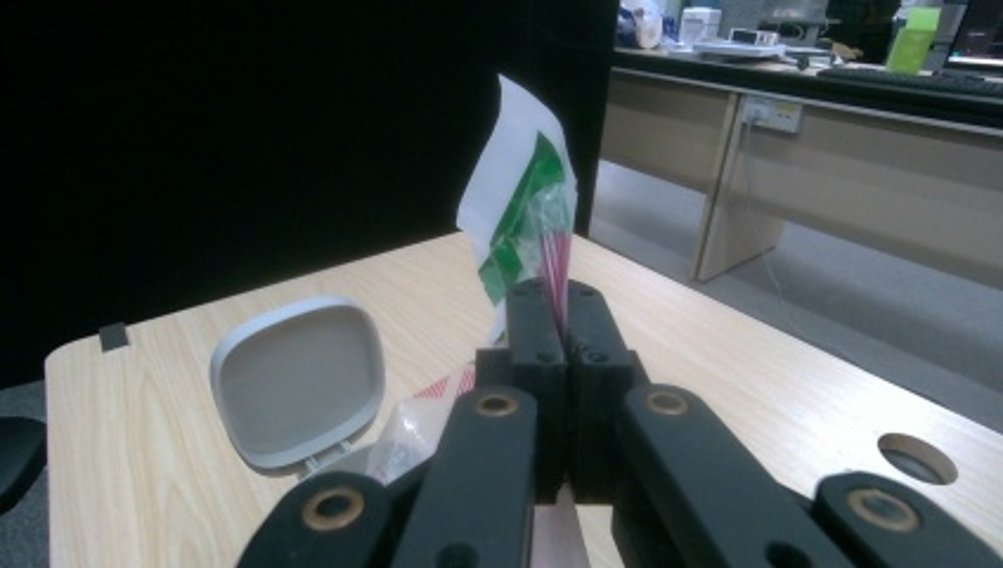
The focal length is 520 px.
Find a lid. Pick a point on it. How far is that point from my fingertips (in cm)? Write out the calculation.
Where the fingertips would meet: at (541, 314), depth ≈ 11.2 cm
Lid: at (296, 360), depth ≈ 22.7 cm
Ahead = object depth - fingertip depth = 22.7 - 11.2 = 11.5 cm
Right of the fingertips ≈ -9.9 cm
Down from the fingertips ≈ 2.8 cm
Distance = sqrt(ahead^2 + right^2 + down^2) = sqrt(11.5^2 + (-9.9)^2 + 2.8^2) = 15.4 cm
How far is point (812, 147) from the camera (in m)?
1.482
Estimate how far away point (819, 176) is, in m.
1.496
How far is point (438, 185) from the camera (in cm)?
117.0
